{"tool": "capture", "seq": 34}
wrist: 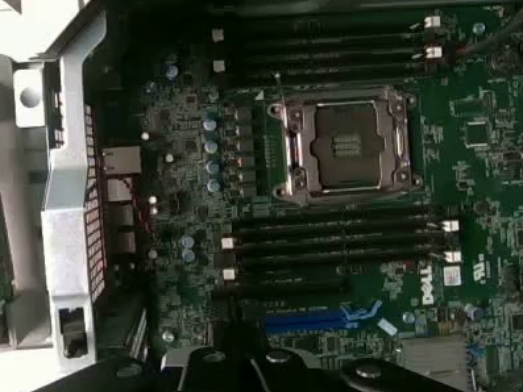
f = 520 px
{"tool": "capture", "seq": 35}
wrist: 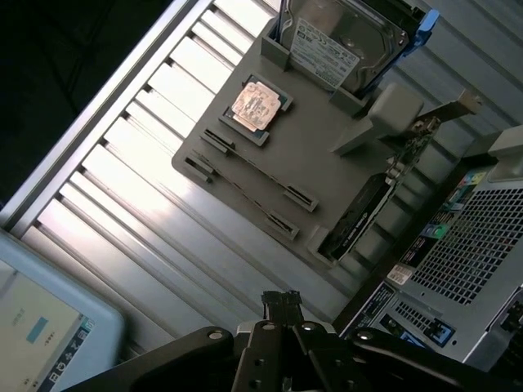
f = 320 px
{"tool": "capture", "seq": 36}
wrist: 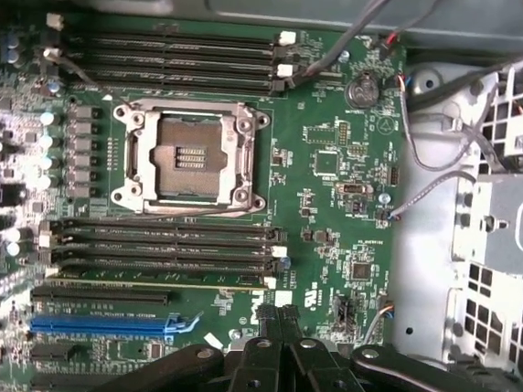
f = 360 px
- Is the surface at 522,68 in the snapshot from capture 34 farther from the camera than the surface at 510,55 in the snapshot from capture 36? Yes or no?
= Yes
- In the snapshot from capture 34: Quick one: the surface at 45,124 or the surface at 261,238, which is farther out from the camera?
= surface at 261,238
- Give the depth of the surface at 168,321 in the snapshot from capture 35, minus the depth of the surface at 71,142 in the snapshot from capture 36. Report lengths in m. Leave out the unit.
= 0.127
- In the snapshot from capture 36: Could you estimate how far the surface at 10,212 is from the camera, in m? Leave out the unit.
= 0.239
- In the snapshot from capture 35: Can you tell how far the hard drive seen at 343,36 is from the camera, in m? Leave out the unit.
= 0.254
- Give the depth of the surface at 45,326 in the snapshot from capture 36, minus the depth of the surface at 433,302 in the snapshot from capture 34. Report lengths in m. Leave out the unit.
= -0.142
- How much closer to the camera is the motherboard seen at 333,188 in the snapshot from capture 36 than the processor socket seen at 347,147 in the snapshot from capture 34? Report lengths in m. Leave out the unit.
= 0.109
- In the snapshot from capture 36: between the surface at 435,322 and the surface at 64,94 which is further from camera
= surface at 435,322
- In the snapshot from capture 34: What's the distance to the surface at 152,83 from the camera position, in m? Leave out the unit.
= 0.340
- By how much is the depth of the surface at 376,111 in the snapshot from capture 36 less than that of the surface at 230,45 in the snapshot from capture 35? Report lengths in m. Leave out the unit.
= 0.121
